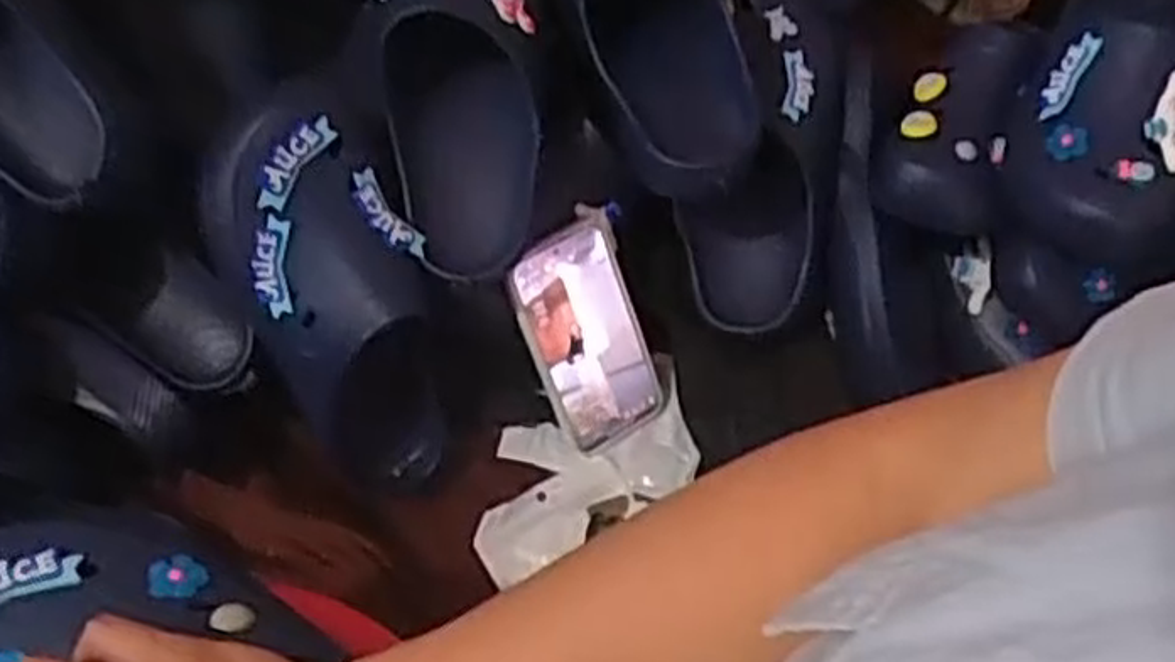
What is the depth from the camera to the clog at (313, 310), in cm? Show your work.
Edges: (246, 112), (430, 484)
Physical size across the line of sight ~ 27.0 cm
Size in the image = sqrt((430 - 246)**2 + (484 - 112)**2) = 415 px
Focal length ~ 1180 px
Depth = focal length * physical size / size in the image = 1180 * 27.0 / 415 = 76.8 cm
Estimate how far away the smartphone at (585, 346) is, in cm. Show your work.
Edges: (549, 235), (616, 438)
Physical size across the line of sight ~ 15.4 cm
Size in the image = sqrt((616 - 549)**2 + (438 - 235)**2) = 214 px
Depth = focal length * physical size / size in the image = 1180 * 15.4 / 214 = 84.9 cm
